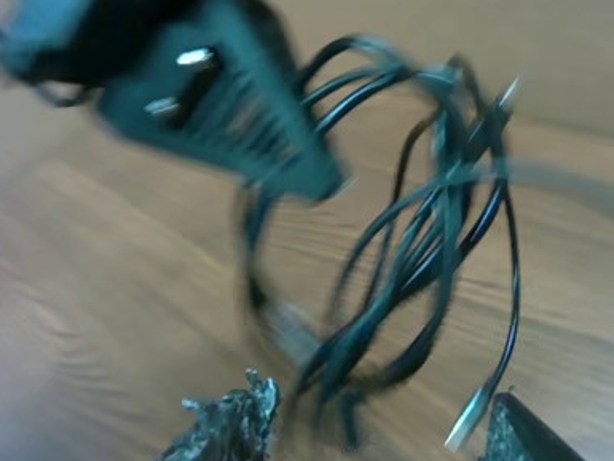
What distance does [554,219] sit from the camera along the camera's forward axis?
0.499 metres

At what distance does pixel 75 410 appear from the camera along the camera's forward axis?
1.751 feet

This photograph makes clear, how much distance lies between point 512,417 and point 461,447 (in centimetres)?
33.6

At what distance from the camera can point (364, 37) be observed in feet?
2.532

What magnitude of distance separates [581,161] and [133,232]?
0.575 meters

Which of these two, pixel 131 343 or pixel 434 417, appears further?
pixel 131 343

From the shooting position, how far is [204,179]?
773mm

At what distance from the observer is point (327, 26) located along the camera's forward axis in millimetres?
820

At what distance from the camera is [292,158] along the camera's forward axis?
0.199 metres

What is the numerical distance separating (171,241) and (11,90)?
0.479 metres

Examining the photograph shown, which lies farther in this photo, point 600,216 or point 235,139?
point 600,216

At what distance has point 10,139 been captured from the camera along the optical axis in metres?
0.964

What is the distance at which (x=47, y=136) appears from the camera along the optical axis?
39.33 inches

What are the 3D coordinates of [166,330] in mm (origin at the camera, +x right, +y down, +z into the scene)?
(-144, 106, 571)

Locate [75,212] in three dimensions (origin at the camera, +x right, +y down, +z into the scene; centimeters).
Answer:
(-33.6, -2.6, 81.9)

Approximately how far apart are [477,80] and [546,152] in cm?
14.7

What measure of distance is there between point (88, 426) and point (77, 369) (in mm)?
80

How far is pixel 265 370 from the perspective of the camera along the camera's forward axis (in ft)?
1.602

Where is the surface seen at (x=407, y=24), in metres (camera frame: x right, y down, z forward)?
(0.138, -0.281, 0.692)

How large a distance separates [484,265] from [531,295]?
59mm

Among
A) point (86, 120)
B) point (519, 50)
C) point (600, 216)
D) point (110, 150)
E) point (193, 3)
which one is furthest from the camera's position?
point (86, 120)

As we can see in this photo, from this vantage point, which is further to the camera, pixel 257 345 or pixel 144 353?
pixel 144 353

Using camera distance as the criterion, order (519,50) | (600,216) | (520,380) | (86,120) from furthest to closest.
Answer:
1. (86,120)
2. (519,50)
3. (600,216)
4. (520,380)
